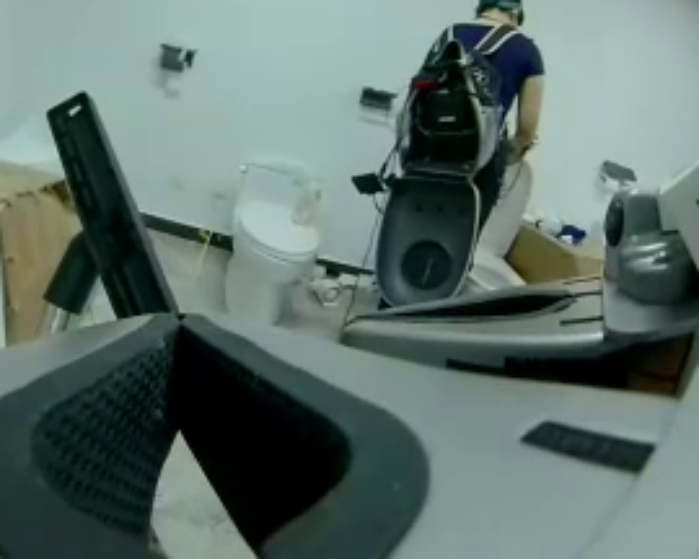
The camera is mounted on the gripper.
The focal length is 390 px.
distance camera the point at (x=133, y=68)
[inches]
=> 65.1
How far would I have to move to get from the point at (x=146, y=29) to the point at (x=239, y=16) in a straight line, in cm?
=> 53.2
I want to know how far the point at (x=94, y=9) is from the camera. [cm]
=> 142.9
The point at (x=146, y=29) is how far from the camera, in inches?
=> 61.9
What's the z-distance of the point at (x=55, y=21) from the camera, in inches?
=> 54.8
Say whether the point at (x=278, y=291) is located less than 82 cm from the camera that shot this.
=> Nope.
